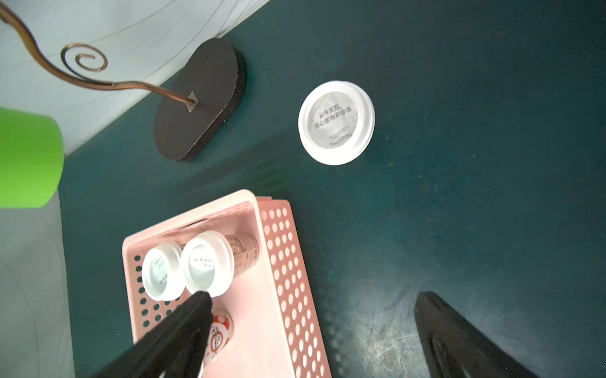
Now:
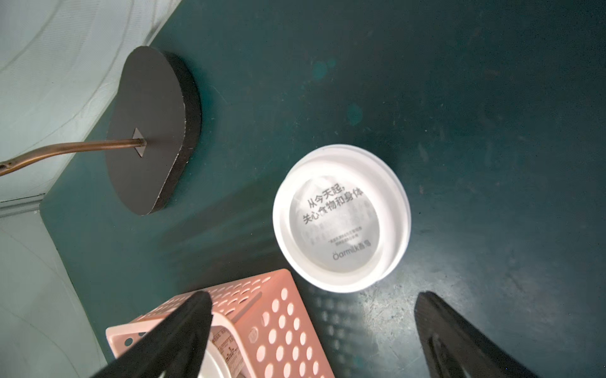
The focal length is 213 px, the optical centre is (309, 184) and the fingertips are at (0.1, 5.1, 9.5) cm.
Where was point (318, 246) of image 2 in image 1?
[321, 139]
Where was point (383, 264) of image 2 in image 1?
[356, 142]
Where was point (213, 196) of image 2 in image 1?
[238, 148]
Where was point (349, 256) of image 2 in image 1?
[338, 142]
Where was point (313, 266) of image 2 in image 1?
[318, 146]
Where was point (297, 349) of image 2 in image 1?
[288, 251]
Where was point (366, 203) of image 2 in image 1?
[352, 116]
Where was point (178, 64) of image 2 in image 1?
[237, 52]
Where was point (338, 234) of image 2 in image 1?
[334, 132]
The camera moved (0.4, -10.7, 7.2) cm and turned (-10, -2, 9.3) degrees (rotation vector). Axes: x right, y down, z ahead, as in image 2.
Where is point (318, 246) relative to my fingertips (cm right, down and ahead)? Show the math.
In image 1: (321, 139)
Lens distortion: small
Corrected for the turn = (321, 139) rotated by (10, 2, -9.3) degrees = (318, 96)
Parallax in y = 96 - 246 = -150 px
Pixels from centre = 96 - 184 = -88 px
Depth = (focal length * move down - pixels from centre * move ahead) / parallax = (213 * (-10.7) - (-88) * 7.2) / (-150) = (-2279.1 - (-633.6)) / (-150) = -1645.5 / (-150) = 11.0 cm
Right of the camera ≈ 0.5 cm
Down from the camera ≈ 3.0 cm
From the fingertips = (right, down, depth) - fingertips = (0.5, 3.0, 11.0) - (0.1, 5.1, 9.5) = (0.4, -2.1, 1.5) cm
Between the fingers? no
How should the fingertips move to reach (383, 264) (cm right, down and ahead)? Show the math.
In image 1: (356, 142)
Lens distortion: small
Corrected for the turn = (356, 142) rotated by (10, 2, -9.3) degrees = (356, 93)
Parallax in y = 93 - 264 = -171 px
Pixels from centre = 93 - 184 = -91 px
Depth = (focal length * move down - pixels from centre * move ahead) / parallax = (213 * (-10.7) - (-91) * 7.2) / (-171) = (-2279.1 - (-655.2)) / (-171) = -1623.9 / (-171) = 9.5 cm
Right of the camera ≈ 3.3 cm
Down from the camera ≈ 3.3 cm
From the fingertips = (right, down, depth) - fingertips = (3.3, 3.3, 9.5) - (0.1, 5.1, 9.5) = (3.2, -1.8, 0.0) cm
Between the fingers? maybe
